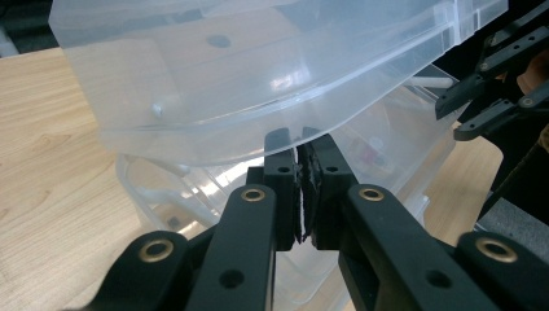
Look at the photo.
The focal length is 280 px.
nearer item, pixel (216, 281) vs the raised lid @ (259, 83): pixel (216, 281)
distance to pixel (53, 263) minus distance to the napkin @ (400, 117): not found
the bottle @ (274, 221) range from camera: not in frame
